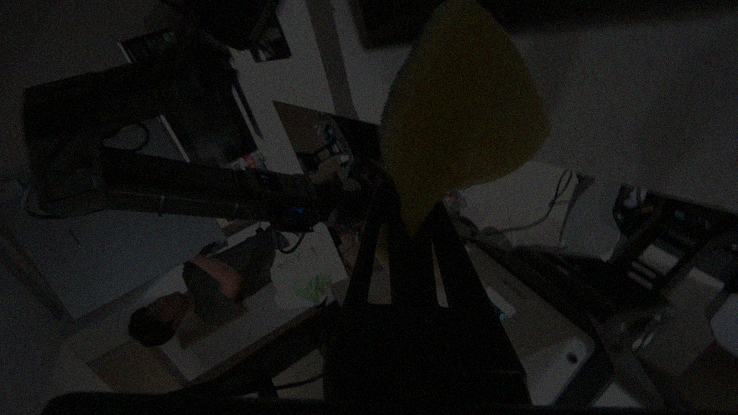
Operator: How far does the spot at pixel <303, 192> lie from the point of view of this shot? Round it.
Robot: 60 centimeters from the camera.
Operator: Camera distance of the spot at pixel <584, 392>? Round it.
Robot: Looks like 39 centimeters.
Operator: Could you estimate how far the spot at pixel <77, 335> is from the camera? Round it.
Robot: About 273 centimeters.
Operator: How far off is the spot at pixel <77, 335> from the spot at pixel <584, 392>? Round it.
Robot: Best guess: 344 centimeters.
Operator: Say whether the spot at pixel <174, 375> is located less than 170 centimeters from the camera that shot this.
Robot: No.
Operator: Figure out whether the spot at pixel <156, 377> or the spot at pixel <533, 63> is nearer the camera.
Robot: The spot at pixel <533, 63>.
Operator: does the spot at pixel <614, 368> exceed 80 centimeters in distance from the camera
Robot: No.
